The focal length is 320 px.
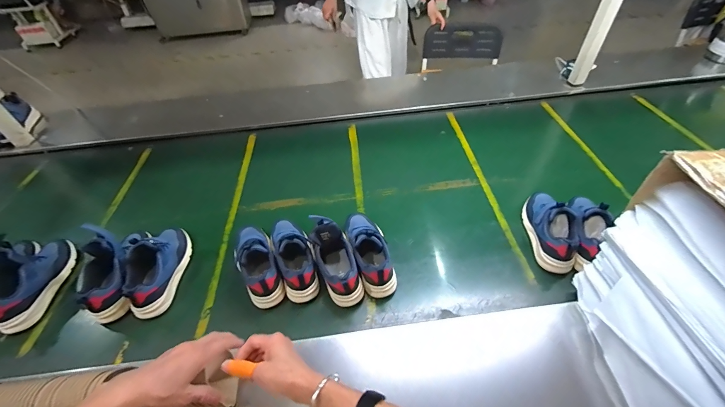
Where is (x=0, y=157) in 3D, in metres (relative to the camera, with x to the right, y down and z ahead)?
(-1.223, -0.156, 1.080)

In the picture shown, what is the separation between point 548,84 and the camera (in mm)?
1209

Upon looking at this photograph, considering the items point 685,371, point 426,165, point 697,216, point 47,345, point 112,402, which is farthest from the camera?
point 426,165

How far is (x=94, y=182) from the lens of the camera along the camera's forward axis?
0.99 m

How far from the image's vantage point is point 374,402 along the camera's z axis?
38.6 centimetres

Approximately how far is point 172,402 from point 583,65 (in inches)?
56.63

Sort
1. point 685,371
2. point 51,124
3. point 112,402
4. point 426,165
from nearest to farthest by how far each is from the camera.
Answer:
point 112,402 → point 685,371 → point 426,165 → point 51,124

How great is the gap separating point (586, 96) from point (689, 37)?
3.397 feet

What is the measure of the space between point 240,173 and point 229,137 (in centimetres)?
19.4

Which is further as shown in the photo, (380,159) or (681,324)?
(380,159)

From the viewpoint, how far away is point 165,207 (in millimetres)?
905

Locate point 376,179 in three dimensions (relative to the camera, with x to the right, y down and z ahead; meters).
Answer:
(0.045, -0.078, 1.026)

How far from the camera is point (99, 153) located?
1.07 m

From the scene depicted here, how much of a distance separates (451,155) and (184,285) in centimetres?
81.1

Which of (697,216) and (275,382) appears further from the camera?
(697,216)

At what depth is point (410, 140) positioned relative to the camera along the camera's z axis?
1066 millimetres

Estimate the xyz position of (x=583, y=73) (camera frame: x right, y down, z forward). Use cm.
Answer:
(78.4, -46.1, 113.2)

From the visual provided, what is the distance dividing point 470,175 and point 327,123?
51.5 cm

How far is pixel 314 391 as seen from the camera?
39.9 cm

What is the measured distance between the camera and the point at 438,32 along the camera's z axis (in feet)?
5.10

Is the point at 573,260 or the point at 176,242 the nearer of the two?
the point at 573,260

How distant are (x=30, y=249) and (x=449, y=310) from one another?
98.5 centimetres

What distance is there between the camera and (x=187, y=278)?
2.437ft
